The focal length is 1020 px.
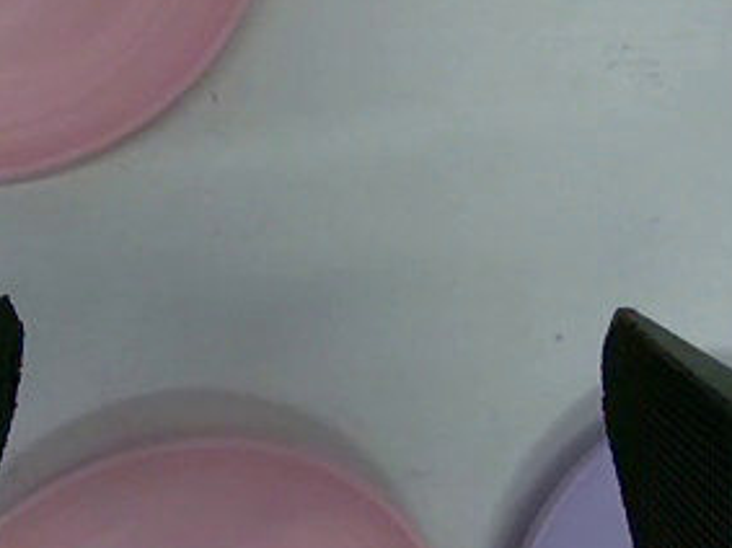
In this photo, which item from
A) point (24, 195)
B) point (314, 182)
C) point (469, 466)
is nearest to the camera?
point (24, 195)

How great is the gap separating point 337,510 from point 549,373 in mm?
100

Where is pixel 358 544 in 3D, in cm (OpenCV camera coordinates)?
(-0.3, 9.5, 36.4)

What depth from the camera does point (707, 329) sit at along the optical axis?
0.43m

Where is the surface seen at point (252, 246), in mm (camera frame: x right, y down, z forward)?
(-39, -10, 348)

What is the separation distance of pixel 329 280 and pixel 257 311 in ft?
0.09

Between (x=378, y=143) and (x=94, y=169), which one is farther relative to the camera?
(x=378, y=143)

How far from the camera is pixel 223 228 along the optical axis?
13.53 inches

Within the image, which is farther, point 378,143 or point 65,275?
point 378,143

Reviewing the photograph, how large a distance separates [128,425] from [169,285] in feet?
0.16

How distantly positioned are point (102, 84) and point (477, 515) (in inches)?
8.29

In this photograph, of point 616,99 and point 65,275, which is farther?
point 616,99

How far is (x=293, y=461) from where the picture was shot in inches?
13.68

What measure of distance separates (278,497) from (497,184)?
139mm

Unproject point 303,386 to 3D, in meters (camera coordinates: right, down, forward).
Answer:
(-0.022, 0.039, 0.360)

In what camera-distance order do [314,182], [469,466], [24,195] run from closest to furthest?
1. [24,195]
2. [314,182]
3. [469,466]

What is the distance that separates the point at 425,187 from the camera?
0.37 meters

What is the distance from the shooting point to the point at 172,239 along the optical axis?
0.34 meters

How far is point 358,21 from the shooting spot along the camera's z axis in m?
0.35

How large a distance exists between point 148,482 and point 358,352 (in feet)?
0.28

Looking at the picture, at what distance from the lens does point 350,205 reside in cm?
36.0

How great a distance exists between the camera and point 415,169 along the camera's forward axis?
36.9 centimetres

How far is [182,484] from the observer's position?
0.34 m
